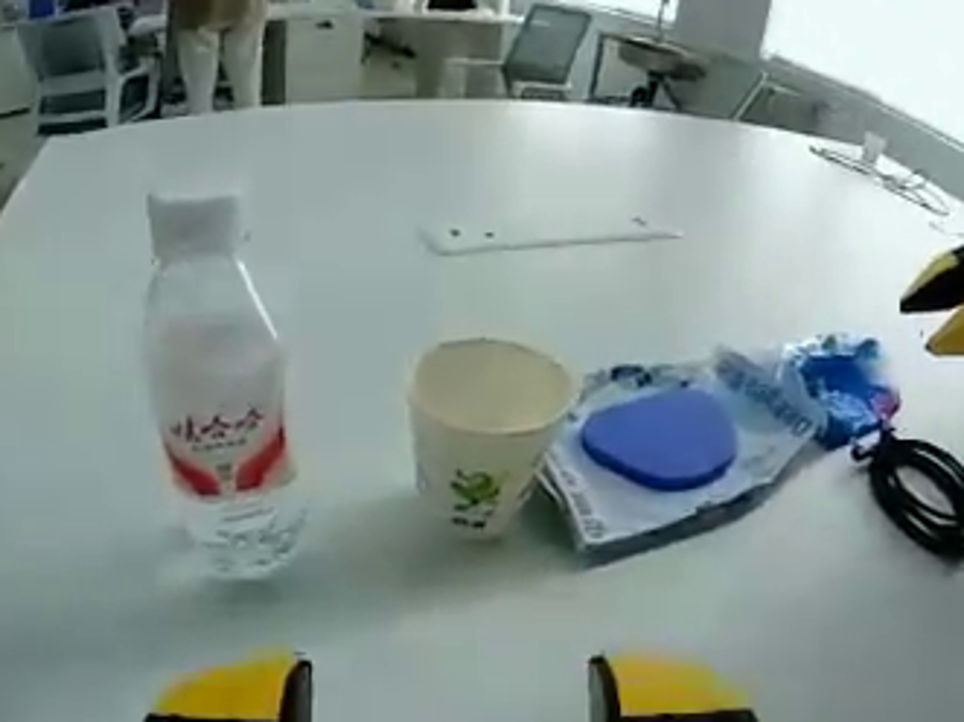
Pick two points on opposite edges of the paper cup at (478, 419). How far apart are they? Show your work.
True span ≈ 8.8 cm
Endpoints: (434, 515), (514, 343)
Span in pixels = √((514 - 434)² + (515 - 343)²) = 190 px
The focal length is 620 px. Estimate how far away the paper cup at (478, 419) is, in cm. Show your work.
Distance from the camera = focal length × true span / span in pixels = 620 × 8.8 / 190 = 28.7 cm
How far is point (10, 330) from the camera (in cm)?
38.8
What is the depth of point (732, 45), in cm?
246.7
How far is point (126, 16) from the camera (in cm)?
238.6
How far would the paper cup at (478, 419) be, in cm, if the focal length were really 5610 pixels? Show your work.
Distance from the camera = focal length × true span / span in pixels = 5610 × 8.8 / 190 = 259.8 cm
